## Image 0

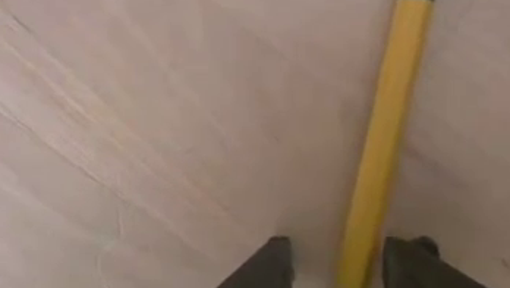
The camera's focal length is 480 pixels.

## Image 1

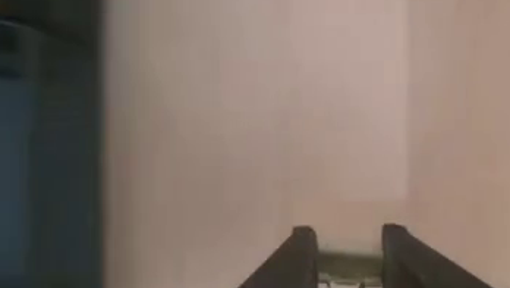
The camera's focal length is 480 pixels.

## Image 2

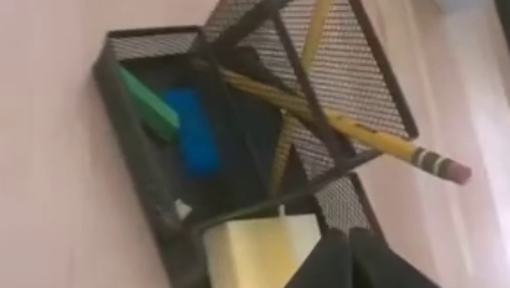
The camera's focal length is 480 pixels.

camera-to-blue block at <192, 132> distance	270 mm
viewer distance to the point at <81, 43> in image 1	169 mm
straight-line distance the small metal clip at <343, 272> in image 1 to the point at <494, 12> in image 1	105 mm
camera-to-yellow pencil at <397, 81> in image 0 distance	93 mm
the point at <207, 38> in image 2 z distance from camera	261 mm
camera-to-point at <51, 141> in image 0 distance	109 mm
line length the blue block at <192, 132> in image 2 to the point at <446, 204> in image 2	214 mm
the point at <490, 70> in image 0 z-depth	93 mm
